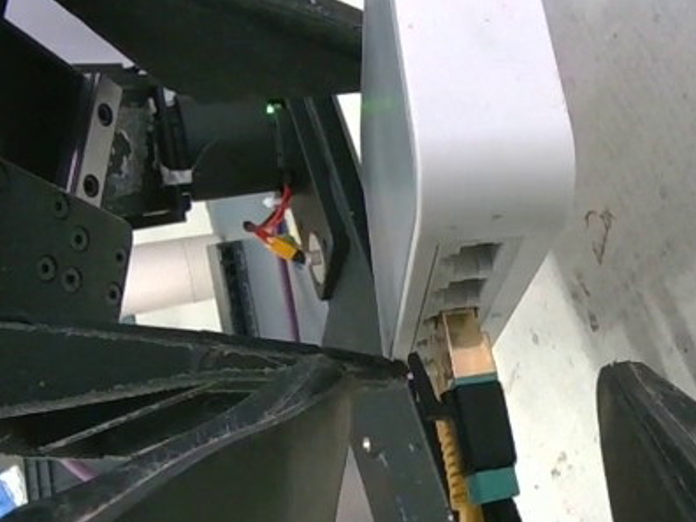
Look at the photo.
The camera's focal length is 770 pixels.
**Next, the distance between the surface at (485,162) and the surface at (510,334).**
Best guess: 14.7 centimeters.

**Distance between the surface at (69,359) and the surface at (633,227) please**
Straight line: 11.8 centimeters.

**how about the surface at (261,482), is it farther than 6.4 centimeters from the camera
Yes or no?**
yes

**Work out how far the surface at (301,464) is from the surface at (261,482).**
Best guess: 2.0 centimeters.

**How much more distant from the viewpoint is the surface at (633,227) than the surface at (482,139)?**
Depth difference is 6.5 centimeters.

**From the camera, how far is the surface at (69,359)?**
Looks like 14.5 centimeters.

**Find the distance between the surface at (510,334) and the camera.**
It's 24.0 centimeters away.

